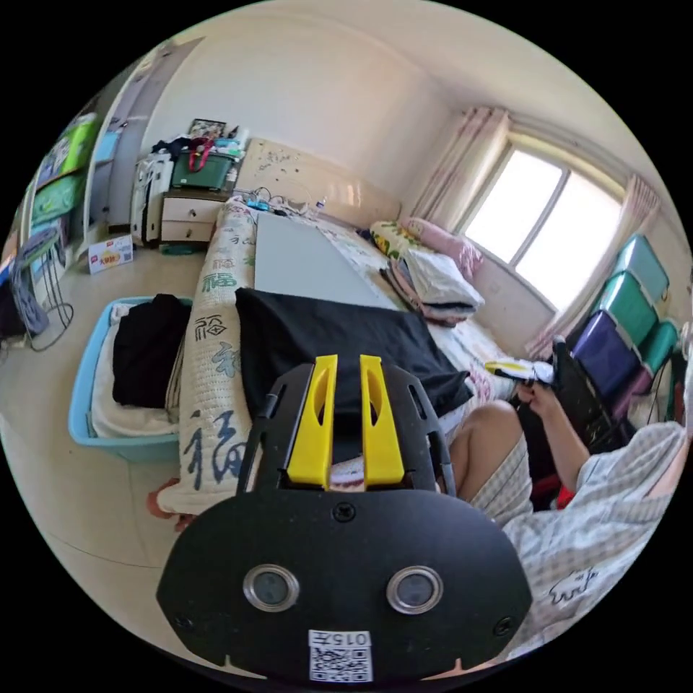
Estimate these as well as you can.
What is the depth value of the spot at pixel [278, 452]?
66 millimetres

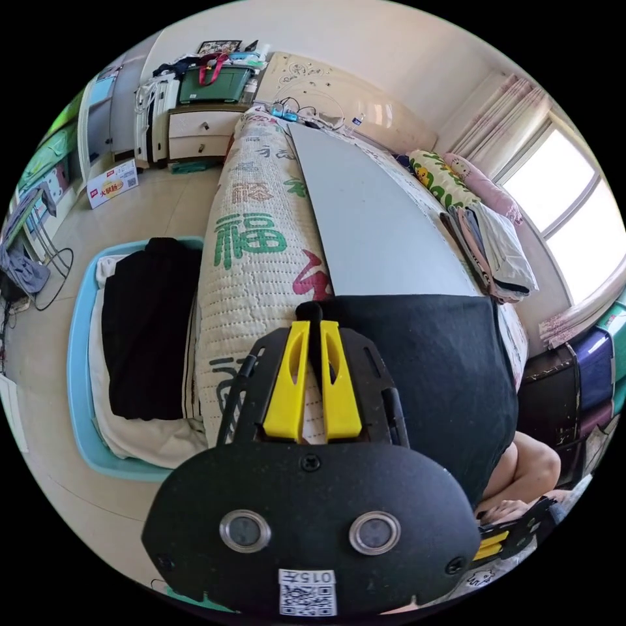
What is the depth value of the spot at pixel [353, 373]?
83 millimetres

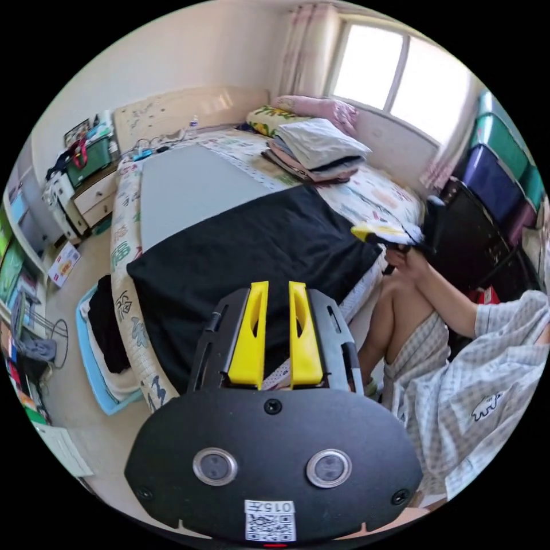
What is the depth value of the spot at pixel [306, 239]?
352 millimetres

